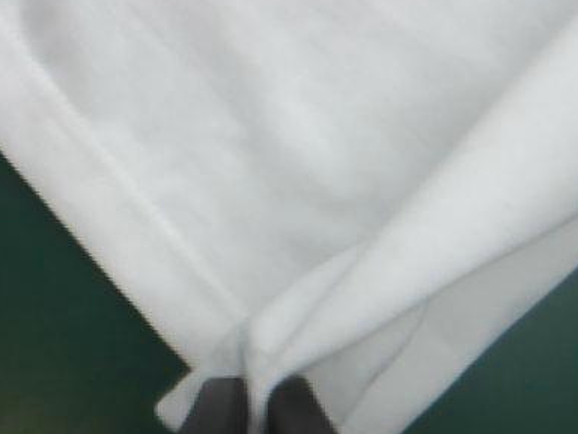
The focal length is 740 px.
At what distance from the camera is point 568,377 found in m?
0.183

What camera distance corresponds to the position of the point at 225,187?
17.3cm

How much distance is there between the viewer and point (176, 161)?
6.80 inches

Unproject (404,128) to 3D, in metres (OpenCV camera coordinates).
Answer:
(0.027, -0.021, 0.177)

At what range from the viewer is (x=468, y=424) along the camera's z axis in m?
0.182

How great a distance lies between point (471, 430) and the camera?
182mm

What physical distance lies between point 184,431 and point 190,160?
0.088 meters

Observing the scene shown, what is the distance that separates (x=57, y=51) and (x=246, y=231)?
6.0 cm

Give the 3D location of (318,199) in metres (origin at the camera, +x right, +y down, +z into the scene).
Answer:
(0.007, -0.004, 0.172)

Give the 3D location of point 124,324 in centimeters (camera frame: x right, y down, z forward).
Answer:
(-4.1, 2.7, 18.1)

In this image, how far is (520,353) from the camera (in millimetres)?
183

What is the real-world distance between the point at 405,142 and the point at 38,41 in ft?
0.292

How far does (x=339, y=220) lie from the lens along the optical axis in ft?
0.568

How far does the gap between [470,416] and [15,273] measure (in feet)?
0.383

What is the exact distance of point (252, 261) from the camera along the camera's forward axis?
0.564ft

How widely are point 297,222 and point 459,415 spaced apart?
62 millimetres

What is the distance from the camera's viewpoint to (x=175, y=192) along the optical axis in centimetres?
17.2

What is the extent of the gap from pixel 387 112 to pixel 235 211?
43 mm
